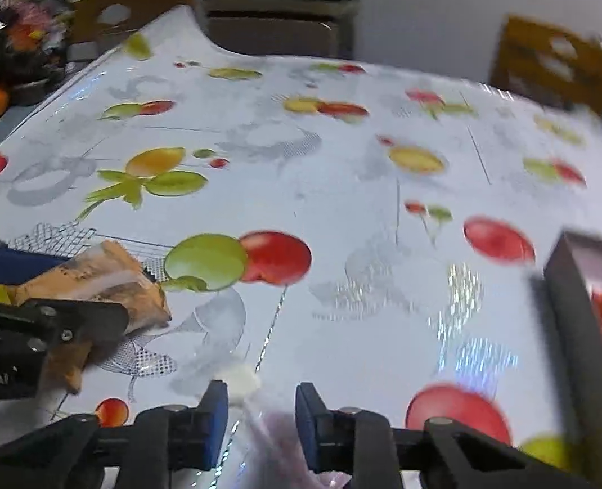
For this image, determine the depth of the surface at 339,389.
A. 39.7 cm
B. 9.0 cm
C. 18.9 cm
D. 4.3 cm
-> C.
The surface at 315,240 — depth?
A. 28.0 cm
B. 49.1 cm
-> A.
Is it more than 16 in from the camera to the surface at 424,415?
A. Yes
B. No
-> B.
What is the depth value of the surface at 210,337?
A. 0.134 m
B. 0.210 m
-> B.
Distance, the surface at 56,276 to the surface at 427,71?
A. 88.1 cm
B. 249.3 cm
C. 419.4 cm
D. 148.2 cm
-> D.
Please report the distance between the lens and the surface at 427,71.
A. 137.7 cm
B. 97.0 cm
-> A.
